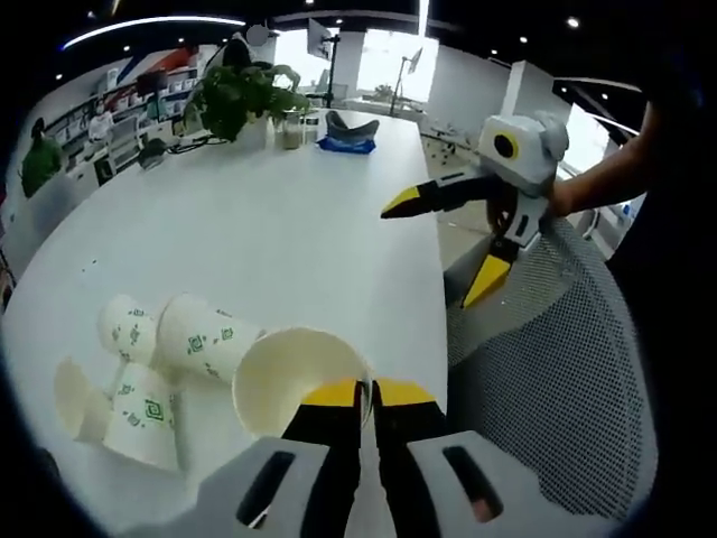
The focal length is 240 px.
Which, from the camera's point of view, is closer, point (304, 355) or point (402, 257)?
point (304, 355)

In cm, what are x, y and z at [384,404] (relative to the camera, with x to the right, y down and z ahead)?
(0.9, 5.7, 8.8)

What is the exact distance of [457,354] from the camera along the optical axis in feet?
0.888

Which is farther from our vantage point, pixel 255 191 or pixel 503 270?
pixel 255 191

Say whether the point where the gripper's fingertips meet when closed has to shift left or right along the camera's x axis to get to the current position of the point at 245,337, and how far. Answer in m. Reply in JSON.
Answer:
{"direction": "left", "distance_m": 0.088}

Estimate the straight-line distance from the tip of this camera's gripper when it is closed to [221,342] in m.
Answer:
0.107

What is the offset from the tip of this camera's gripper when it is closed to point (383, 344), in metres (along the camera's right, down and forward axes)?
(0.023, 0.028, 0.112)

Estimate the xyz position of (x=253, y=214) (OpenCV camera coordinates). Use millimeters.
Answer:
(-190, -92, 372)

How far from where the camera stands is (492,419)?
0.175 m

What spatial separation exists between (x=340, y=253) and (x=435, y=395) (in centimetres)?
21.7

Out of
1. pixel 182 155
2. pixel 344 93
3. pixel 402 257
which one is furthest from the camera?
pixel 344 93

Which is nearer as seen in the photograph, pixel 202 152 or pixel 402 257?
pixel 402 257

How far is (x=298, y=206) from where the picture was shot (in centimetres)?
40.3

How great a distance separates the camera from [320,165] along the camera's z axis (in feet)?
1.847

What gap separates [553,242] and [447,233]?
1849 mm

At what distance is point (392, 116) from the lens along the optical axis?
264.6 centimetres

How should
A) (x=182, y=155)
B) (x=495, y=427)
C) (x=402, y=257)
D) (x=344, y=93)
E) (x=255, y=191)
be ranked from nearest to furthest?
(x=495, y=427) → (x=402, y=257) → (x=255, y=191) → (x=182, y=155) → (x=344, y=93)

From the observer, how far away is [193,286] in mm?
247

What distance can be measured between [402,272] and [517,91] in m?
5.004

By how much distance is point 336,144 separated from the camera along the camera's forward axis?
25.70 inches

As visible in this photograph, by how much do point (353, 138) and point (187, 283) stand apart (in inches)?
23.68

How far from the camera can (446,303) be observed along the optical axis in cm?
32.3

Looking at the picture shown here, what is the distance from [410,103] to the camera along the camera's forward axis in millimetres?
2801

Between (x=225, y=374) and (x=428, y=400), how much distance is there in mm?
149

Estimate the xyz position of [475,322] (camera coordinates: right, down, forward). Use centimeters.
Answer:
(14.3, 6.9, 27.7)

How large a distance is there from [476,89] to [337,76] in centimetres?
297.1

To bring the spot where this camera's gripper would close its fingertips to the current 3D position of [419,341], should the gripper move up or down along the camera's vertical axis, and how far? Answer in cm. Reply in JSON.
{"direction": "down", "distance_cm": 2.8}
